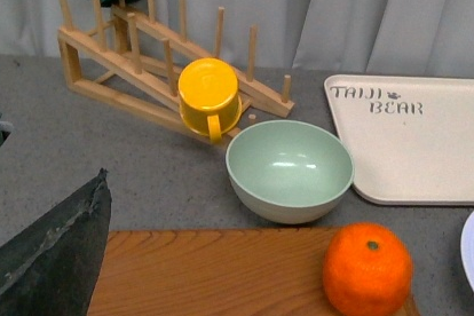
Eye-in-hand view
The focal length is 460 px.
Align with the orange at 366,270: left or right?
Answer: right
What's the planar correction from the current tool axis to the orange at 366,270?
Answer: right by 77 mm, then down by 217 mm
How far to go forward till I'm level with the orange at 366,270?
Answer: 164 mm
